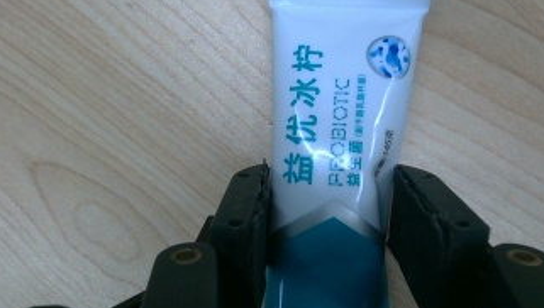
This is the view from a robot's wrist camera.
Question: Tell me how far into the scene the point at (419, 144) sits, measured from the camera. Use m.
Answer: Depth: 0.111 meters.

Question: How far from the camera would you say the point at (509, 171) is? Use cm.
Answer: I'd estimate 10.8 centimeters.

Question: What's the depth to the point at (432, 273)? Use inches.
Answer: Estimated at 2.8 inches.

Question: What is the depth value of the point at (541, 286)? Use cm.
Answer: Somewhere near 5.6 centimeters.

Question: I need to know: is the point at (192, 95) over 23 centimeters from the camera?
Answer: no

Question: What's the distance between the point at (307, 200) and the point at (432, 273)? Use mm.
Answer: Somewhere around 31 millimeters.

